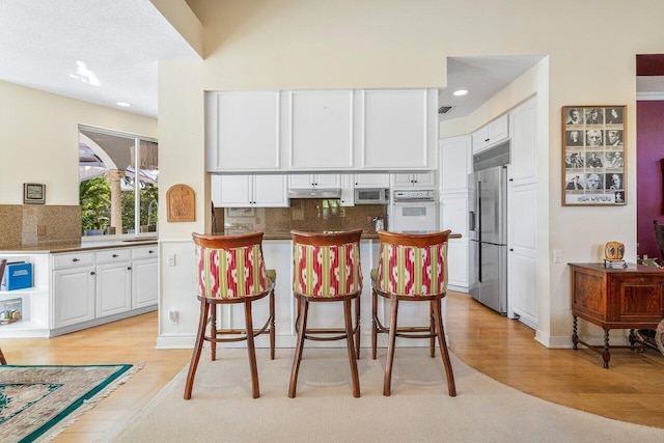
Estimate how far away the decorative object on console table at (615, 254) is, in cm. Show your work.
Endpoints: (615, 241), (615, 267)
Physical span ≈ 22.6 cm
Span in the image = 267 − 241 = 26 px
Focal length ≈ 330 px
Depth = focal length × physical span / span in the image = 330 × 22.6 / 26 = 286.8 cm
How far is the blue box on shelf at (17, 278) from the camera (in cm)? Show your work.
Endpoints: (3, 277), (33, 277)
Physical span ≈ 29.6 cm
Span in the image = 33 − 3 = 30 px
Depth = focal length × physical span / span in the image = 330 × 29.6 / 30 = 325.6 cm
